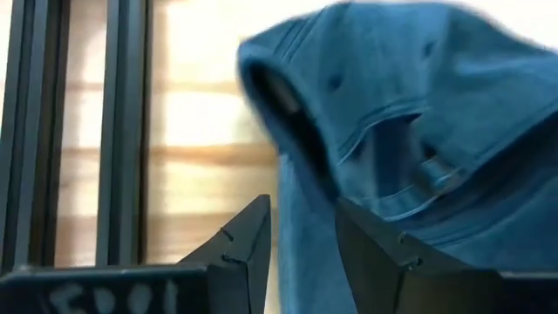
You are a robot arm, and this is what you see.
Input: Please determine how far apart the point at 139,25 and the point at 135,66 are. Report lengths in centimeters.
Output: 2.7 cm
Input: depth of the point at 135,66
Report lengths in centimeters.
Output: 17.9 cm
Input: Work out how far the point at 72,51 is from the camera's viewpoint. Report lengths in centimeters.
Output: 18.6 cm
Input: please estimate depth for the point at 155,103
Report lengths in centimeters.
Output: 18.7 cm
